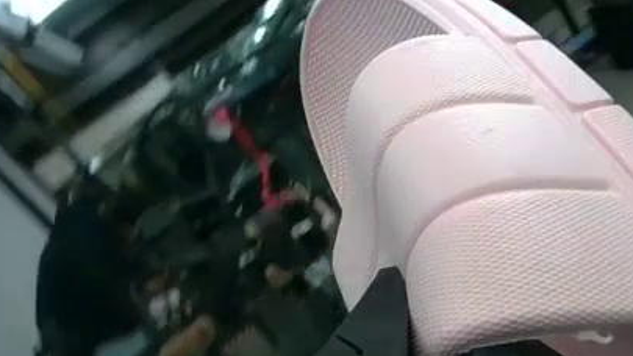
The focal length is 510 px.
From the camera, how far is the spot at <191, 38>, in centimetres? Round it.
That's 452 centimetres.
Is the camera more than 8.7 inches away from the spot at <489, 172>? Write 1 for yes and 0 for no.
0
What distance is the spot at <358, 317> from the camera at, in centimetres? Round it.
Somewhere near 8 centimetres.
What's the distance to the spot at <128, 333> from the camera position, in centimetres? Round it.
The camera is 193 centimetres from the spot at <128, 333>.
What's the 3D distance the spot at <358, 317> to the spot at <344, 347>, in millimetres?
About 10 millimetres apart.
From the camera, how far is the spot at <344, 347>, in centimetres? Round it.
Looks like 7 centimetres.
